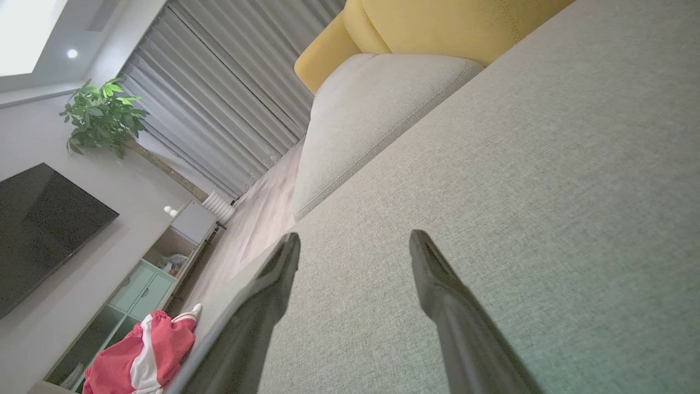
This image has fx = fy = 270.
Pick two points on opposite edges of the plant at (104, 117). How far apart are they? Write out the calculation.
Real size ≈ 84.2 cm
Endpoints: (77, 153), (124, 91)
Apparent size = sqrt((124 - 77)^2 + (153 - 91)^2) = 78 px
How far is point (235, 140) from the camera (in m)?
3.758
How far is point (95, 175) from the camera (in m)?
2.638
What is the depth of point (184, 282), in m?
2.871
